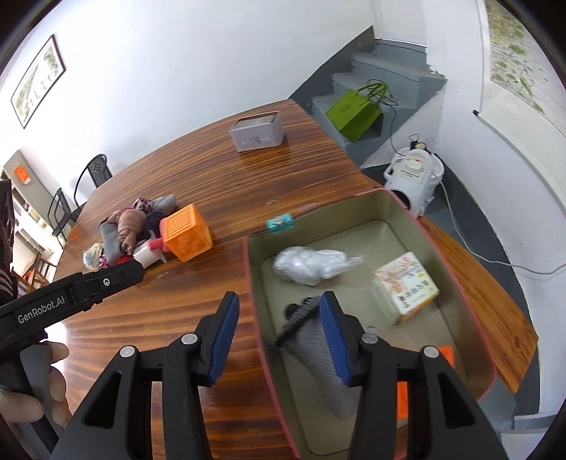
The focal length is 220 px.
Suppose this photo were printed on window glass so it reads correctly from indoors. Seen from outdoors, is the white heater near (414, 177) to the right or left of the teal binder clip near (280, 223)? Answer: left
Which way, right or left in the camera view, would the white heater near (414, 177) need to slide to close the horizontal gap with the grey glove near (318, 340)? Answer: left
